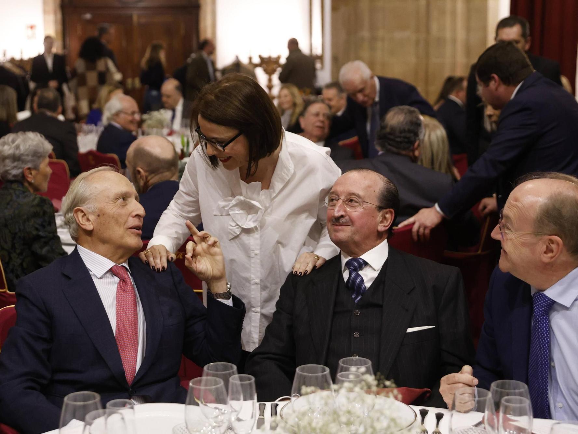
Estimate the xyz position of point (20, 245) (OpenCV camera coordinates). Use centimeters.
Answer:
(-127, 13, 342)

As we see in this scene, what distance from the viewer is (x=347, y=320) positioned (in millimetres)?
2418

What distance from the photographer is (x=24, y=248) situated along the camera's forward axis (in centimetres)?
343

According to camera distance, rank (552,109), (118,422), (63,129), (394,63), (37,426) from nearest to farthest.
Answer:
1. (118,422)
2. (37,426)
3. (552,109)
4. (63,129)
5. (394,63)

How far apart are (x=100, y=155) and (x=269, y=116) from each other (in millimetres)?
3827

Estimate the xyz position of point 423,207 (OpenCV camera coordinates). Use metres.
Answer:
(0.69, -0.05, 3.71)

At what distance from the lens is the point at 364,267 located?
249 centimetres

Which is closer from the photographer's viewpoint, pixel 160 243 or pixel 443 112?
pixel 160 243

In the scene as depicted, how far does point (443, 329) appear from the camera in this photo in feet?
7.77

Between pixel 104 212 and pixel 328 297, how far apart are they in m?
0.78

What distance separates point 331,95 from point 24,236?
4.65 metres

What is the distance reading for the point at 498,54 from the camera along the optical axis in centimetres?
376

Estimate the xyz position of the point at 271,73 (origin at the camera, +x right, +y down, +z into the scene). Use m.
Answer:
(-0.31, -2.52, 12.72)

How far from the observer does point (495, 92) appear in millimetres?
3864

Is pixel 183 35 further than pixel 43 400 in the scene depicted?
Yes

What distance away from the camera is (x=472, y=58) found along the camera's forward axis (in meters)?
9.17

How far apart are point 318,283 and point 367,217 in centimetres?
28

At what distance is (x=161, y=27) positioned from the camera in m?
14.5

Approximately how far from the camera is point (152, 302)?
2.34m

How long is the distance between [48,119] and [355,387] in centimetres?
552

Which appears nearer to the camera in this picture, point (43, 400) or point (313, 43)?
point (43, 400)

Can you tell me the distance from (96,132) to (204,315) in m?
5.60

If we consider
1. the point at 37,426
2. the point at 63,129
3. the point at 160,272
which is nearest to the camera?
the point at 37,426
